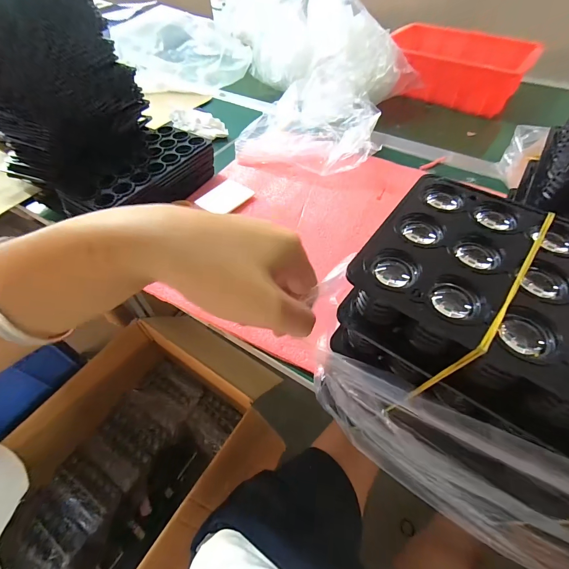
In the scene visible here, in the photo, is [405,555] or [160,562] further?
[405,555]

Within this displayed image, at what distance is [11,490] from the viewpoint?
21.5 centimetres

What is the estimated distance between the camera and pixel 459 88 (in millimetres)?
605

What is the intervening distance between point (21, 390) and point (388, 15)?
69.60 inches

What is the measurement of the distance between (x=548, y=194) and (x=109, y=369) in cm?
94.3

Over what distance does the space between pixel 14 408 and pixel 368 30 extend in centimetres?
102.2

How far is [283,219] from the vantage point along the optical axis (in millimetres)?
420

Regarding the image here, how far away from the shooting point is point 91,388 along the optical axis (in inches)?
30.84

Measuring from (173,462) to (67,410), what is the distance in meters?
0.368

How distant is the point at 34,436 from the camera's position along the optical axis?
2.215ft

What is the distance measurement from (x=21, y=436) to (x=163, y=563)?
1.343 feet

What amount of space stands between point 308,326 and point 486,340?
8.3 centimetres

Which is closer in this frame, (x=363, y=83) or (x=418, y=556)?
(x=363, y=83)

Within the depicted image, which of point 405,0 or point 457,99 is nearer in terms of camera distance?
point 457,99

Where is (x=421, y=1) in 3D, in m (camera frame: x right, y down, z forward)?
(0.535, -1.102, 1.178)

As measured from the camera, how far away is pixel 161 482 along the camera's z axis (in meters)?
0.913

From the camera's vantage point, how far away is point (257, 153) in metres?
0.490

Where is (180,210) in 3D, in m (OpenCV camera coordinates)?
(-0.052, -0.037, 0.150)

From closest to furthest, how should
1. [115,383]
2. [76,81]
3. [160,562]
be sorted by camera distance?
[76,81]
[160,562]
[115,383]

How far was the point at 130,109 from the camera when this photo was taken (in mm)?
522

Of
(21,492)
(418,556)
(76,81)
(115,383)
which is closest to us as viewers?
(21,492)

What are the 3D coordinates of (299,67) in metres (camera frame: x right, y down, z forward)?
(0.028, -0.413, 0.576)

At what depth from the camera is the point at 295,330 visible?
0.163 m
